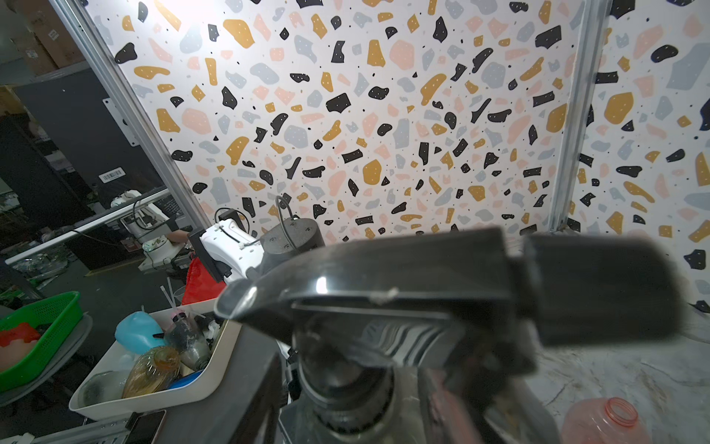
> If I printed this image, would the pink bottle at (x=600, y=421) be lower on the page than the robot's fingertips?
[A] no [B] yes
[B]
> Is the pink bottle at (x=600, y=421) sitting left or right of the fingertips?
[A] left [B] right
[B]
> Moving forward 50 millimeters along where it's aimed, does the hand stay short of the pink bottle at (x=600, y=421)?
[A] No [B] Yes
[B]
